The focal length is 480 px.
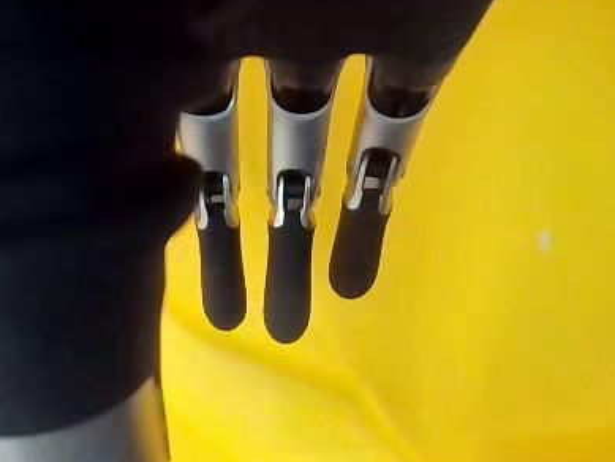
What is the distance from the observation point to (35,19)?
4.1 cm

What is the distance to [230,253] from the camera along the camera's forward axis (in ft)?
0.441

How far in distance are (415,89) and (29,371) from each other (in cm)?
8.4

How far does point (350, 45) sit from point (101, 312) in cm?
5.0

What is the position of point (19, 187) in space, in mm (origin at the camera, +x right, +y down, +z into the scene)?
(-27, -4, 44)

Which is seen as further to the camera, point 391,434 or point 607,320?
point 391,434

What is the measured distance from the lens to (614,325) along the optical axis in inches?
7.27

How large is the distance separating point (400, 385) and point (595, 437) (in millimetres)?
77

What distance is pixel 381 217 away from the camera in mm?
139

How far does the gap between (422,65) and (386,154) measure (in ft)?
0.127

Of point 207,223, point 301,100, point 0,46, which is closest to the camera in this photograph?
point 0,46

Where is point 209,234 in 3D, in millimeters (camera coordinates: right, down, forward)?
(-26, 1, 129)

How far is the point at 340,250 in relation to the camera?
14.6 cm

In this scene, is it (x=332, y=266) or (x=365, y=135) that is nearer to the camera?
(x=365, y=135)

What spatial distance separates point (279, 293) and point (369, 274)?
0.028 m

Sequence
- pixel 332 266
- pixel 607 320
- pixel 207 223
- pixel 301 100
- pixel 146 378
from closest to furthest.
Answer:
pixel 146 378 < pixel 301 100 < pixel 207 223 < pixel 332 266 < pixel 607 320

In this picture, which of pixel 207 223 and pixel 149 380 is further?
pixel 207 223

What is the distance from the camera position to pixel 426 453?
222 millimetres

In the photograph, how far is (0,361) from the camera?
1.85 inches

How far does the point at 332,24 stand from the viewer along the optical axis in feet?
0.227

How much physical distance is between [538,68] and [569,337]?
0.097 meters

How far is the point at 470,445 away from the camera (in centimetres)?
21.5

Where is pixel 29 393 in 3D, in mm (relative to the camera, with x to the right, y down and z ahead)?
(-32, 18, 49)
